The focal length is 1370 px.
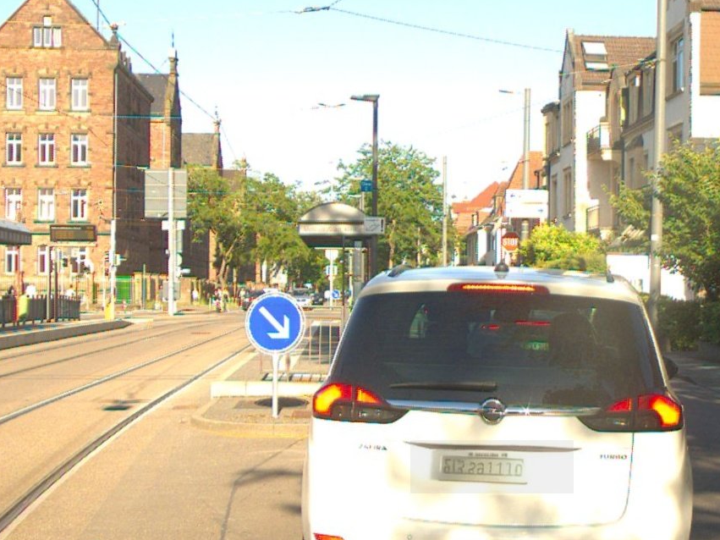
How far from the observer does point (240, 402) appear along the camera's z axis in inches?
668

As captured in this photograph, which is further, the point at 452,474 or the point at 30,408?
the point at 30,408

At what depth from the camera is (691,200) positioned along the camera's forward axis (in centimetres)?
3533

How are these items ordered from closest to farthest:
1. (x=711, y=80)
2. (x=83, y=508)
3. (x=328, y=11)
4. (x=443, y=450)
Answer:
(x=443, y=450), (x=83, y=508), (x=328, y=11), (x=711, y=80)

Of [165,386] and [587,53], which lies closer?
[165,386]

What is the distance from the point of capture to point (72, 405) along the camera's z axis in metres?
18.1

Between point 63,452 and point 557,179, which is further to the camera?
point 557,179

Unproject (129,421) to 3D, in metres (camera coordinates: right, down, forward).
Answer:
(-2.74, 1.73, 16.53)

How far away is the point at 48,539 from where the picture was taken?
8484mm

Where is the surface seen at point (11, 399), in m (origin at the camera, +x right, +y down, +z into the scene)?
(-4.82, 1.72, 19.25)

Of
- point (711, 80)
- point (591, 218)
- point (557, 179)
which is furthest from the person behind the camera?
point (557, 179)

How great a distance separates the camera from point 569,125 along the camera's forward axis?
69.5 m

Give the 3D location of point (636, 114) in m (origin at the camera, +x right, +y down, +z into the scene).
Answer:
(12.51, -6.68, 61.13)

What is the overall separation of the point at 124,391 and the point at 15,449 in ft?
23.2

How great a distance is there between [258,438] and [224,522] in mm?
5179

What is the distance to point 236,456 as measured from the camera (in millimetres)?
12611

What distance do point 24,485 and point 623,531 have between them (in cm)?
652

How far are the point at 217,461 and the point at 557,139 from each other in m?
63.3

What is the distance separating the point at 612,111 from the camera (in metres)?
65.8

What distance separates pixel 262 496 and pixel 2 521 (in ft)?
6.30

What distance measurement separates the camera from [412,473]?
586 centimetres

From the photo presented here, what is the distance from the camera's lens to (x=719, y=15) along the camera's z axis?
162ft

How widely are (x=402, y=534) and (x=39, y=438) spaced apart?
9.16 meters
